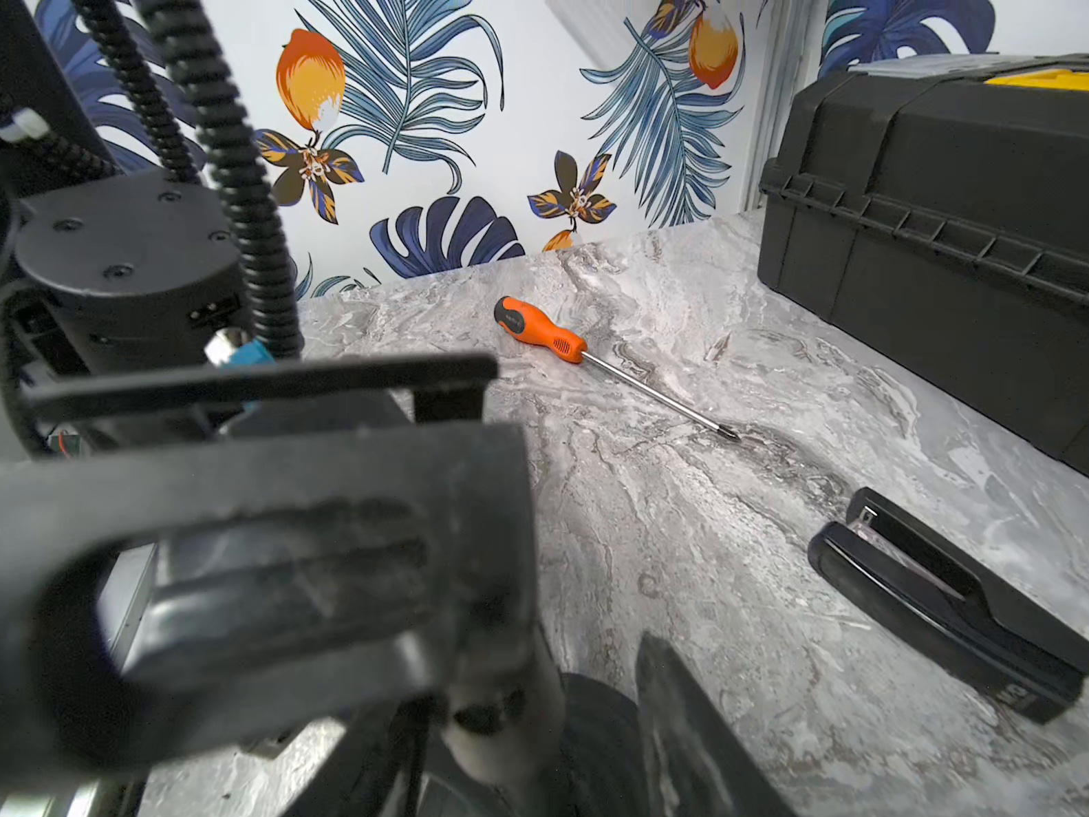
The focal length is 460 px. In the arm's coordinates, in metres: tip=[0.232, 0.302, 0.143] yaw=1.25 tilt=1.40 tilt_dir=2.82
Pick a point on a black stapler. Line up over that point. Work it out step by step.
Black stapler: pixel (905, 575)
Going straight down, the gripper lands: below the picture
Error right in the picture ≈ 0.171 m
Error up in the picture ≈ 0.086 m
Picture right, in the arm's axes = (cos(yaw), sin(yaw)) = (cos(1.25), sin(1.25)) = (0.315, 0.949)
Picture up, in the arm's axes = (-sin(yaw), cos(yaw)) = (-0.949, 0.315)
Move = error right × picture right + error up × picture up = 0.171 × (0.315, 0.949) + 0.086 × (-0.949, 0.315) = (-0.028, 0.189) m
Goal = tip + move = (0.232, 0.302) + (-0.028, 0.189) = (0.204, 0.491) m
Length of the move = √((-0.028)² + 0.189²) = 0.191 m
Lined up already (within 0.02 m)? 0.191 ≥ 0.02, so no
